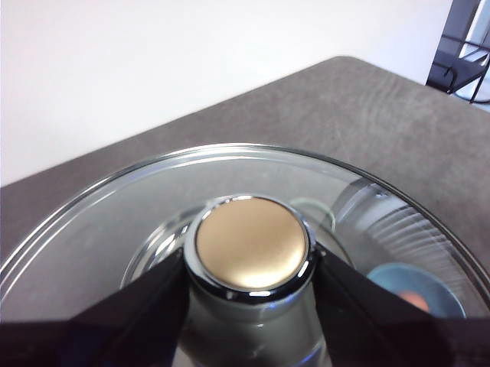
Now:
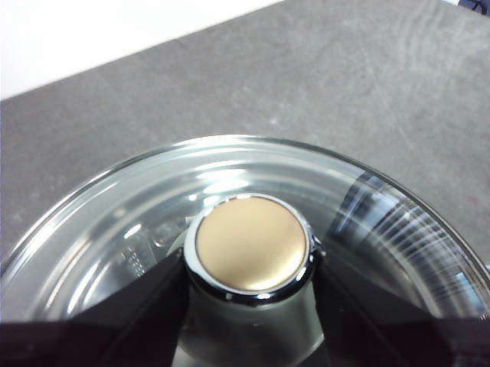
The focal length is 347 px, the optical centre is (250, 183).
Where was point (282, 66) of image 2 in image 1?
[273, 131]
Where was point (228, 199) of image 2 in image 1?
moved
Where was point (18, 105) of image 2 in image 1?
[82, 164]
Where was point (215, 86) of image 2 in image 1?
hidden
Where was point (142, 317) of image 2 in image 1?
on the gripper
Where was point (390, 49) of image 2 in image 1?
[355, 116]
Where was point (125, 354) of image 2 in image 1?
on the gripper
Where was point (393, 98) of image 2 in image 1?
[354, 153]
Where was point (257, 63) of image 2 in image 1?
[254, 129]
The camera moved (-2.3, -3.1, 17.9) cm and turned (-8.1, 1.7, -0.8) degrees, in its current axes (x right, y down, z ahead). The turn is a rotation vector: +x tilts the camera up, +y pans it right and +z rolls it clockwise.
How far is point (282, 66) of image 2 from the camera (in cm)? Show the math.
Match in image 1: (273, 131)
Lens distortion: small
With the camera's turn undone = (273, 131) rotated by (8.1, -1.7, 0.8) degrees = (264, 80)
Shift in x = 264 - 282 = -18 px
Pixels from centre = 264 - 250 = 14 px
Depth = (focal length * move right - pixels from centre * move ahead) / shift = (347 * (-2.3) - 14 * 17.9) / (-18) = (-798.1 - 250.6) / (-18) = -1048.7 / (-18) = 58.3 cm
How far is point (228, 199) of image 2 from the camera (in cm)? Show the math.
Match in image 1: it moved, so can't triangulate
Depth by eye ≈ 12.2 cm
